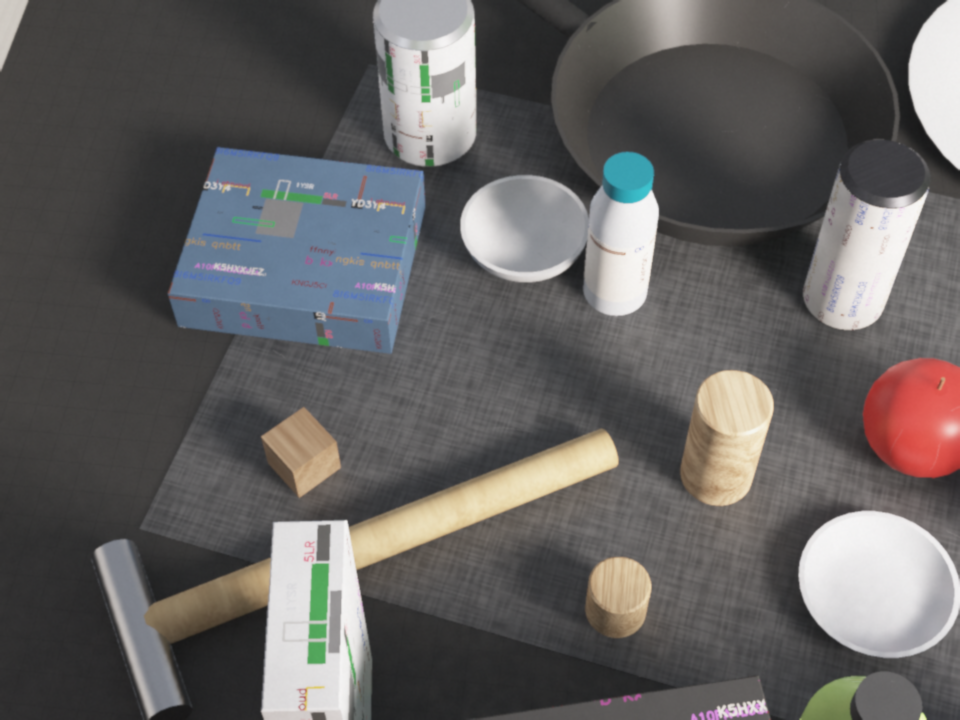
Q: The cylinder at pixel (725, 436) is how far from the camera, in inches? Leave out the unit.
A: 32.9
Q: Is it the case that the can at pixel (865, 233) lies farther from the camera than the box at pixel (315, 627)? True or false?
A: true
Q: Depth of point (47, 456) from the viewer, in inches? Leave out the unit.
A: 36.6
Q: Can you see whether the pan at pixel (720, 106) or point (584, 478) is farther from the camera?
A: pan at pixel (720, 106)
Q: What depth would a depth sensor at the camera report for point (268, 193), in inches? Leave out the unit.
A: 39.1
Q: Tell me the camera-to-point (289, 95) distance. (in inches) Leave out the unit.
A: 43.2
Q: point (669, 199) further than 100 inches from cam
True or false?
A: false
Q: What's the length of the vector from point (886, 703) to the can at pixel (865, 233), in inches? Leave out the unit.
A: 12.6
